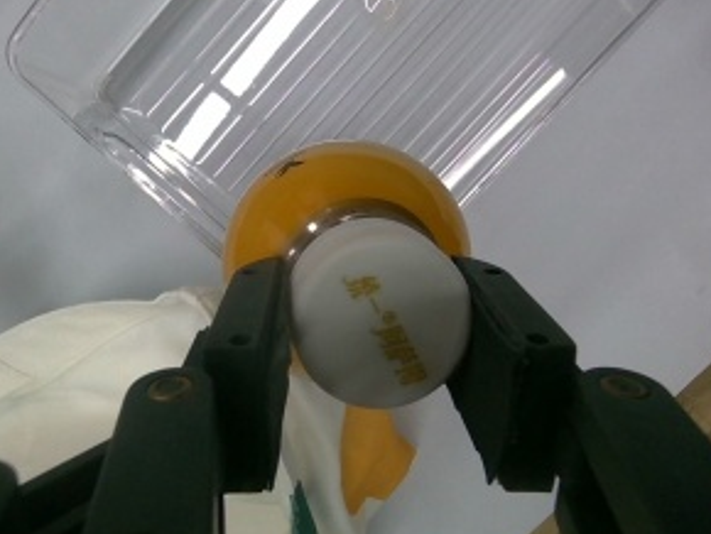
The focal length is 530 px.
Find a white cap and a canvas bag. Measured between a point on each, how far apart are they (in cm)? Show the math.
White cap: pixel (378, 290), depth ≈ 8.9 cm
Canvas bag: pixel (15, 405), depth ≈ 24.6 cm
Gap in the image plane ≈ 16.2 cm
Depth gap = 24.6 - 8.9 = 15.7 cm
Total distance = √(gap in the image plane² + depth gap²) = √(16.2² + 15.7²) = 22.6 cm
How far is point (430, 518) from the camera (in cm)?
30.3
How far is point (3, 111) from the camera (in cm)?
25.6
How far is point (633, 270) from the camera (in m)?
0.281
